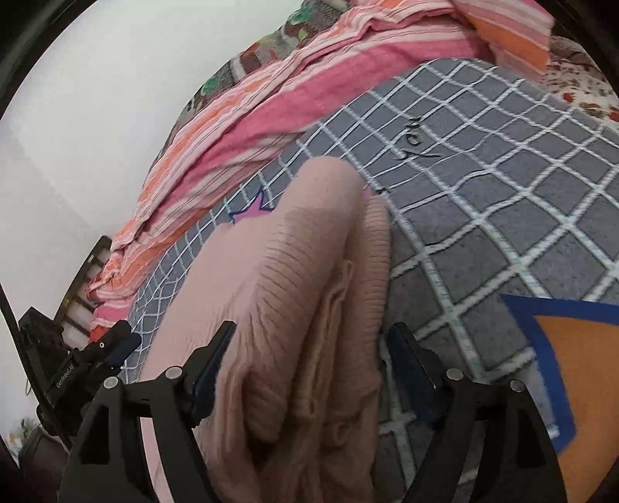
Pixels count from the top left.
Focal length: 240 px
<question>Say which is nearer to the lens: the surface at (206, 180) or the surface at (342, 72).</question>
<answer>The surface at (342, 72).</answer>
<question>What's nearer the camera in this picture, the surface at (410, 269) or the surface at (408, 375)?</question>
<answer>The surface at (408, 375).</answer>
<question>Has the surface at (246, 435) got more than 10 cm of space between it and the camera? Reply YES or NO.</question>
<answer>NO.</answer>
